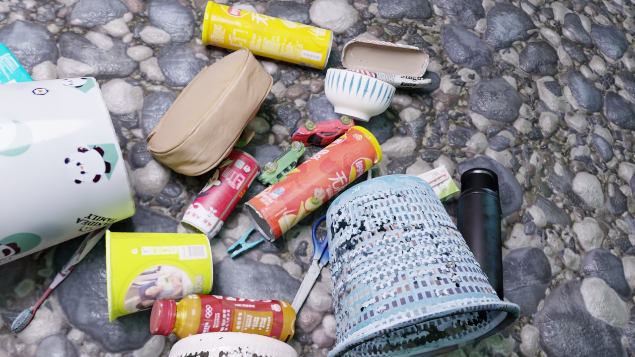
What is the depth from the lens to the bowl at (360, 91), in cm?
75.0
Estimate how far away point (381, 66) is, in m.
0.77
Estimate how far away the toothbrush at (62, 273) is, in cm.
59.3
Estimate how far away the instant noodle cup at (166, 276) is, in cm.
58.0
